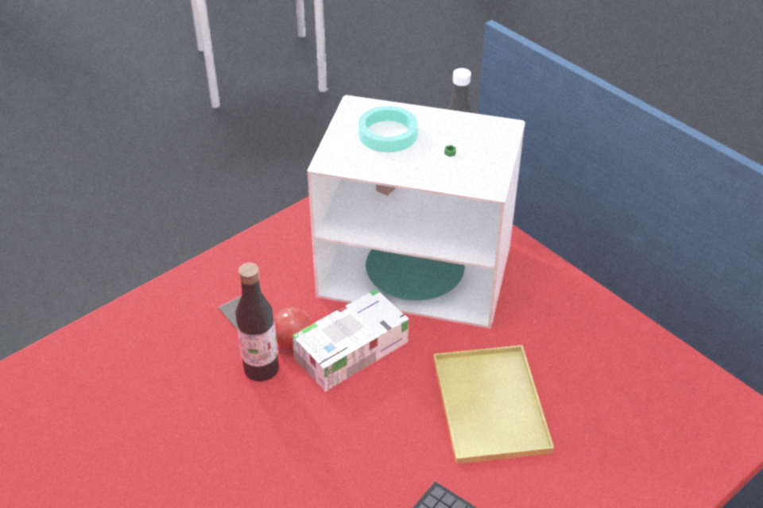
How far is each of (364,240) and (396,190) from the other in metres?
0.144

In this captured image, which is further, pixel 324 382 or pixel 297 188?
pixel 297 188

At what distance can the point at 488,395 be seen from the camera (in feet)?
5.297

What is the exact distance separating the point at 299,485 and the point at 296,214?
0.626 metres

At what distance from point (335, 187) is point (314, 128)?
1.594 meters

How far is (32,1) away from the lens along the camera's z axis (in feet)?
12.950

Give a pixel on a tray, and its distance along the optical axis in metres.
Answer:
[491,405], 1.600 metres

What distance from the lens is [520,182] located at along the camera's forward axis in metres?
2.247

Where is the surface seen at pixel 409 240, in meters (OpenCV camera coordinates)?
(0.048, -0.022, 1.673)

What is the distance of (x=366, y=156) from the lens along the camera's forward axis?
161.1 cm

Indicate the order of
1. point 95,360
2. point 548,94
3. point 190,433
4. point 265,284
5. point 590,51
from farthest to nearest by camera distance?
point 590,51 > point 548,94 > point 265,284 > point 95,360 > point 190,433

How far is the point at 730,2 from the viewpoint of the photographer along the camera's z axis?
3935mm

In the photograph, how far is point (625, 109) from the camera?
1898 millimetres

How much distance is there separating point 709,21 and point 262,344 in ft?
9.444

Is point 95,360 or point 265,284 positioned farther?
point 265,284

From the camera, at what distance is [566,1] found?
3.946m

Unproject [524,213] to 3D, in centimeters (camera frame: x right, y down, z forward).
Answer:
(33.2, -9.5, 228.7)

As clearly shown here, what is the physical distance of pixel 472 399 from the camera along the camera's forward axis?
1609 mm
